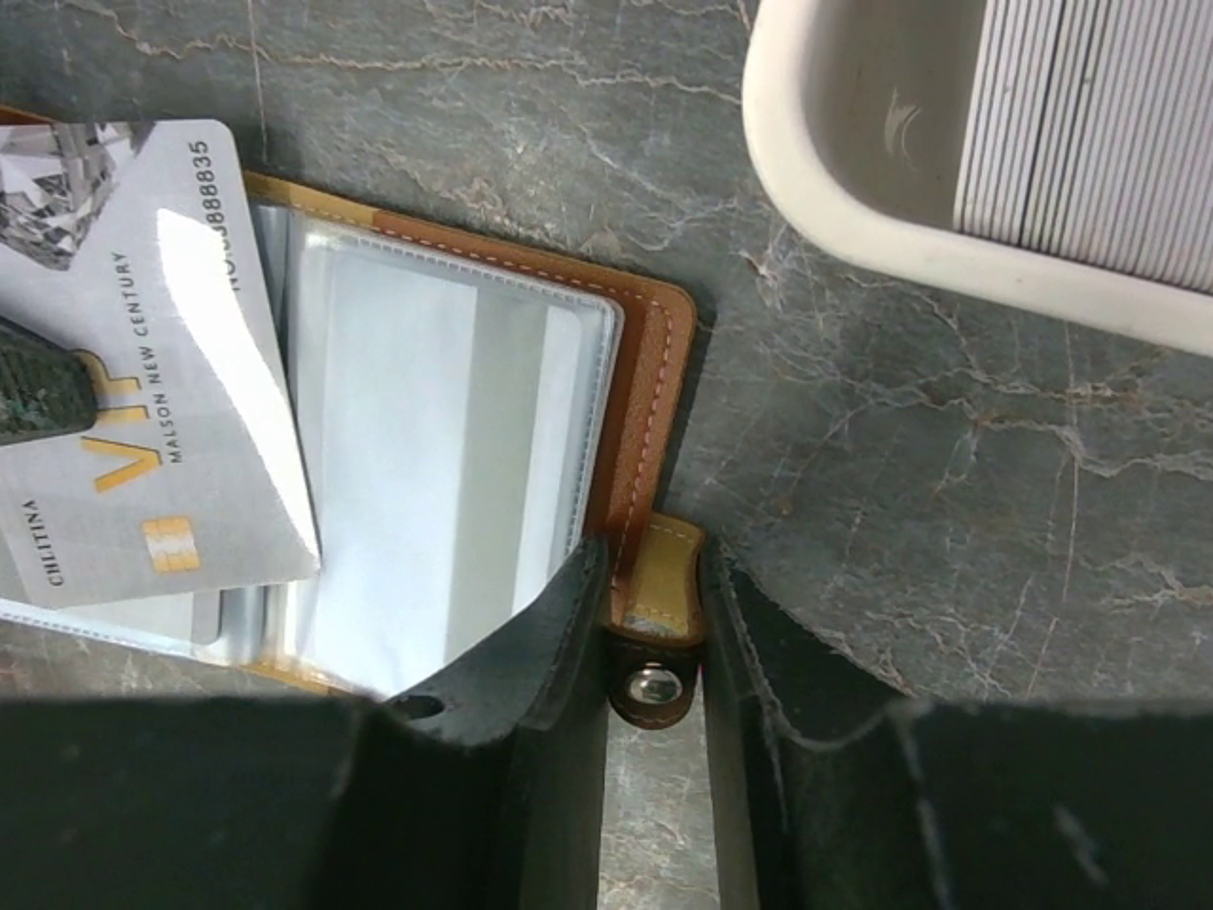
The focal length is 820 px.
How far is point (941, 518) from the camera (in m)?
0.143
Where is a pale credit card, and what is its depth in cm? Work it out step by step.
Location: (74, 222)
Opposite edges: (39, 126), (137, 597)
Size in pixels = sqrt((137 - 39)**2 + (597 - 126)**2) = 481 px
Physical size ~ 8.7 cm
Distance from the camera = focal length * physical size / size in pixels = 820 * 8.7 / 481 = 14.8 cm
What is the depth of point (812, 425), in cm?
14.3
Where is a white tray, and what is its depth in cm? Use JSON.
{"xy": [855, 84], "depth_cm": 7.6}
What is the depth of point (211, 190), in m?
0.138
